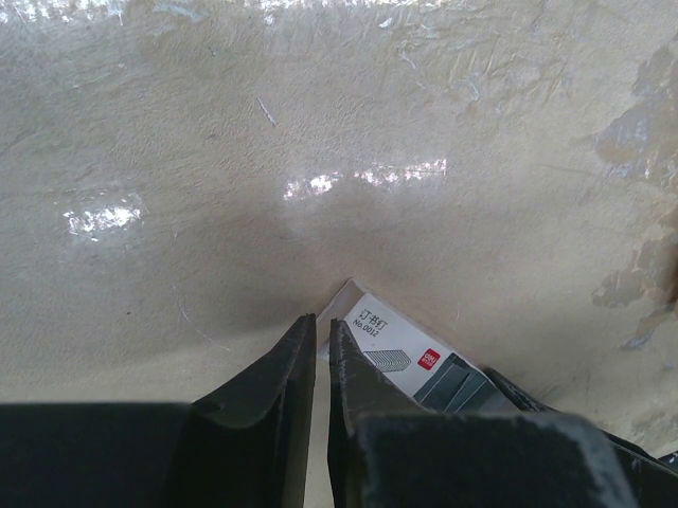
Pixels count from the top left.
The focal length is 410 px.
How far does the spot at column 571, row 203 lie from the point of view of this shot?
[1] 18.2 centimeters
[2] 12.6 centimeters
1

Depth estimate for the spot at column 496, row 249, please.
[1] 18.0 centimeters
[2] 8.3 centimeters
1

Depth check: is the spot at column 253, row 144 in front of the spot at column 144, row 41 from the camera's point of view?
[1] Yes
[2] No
2

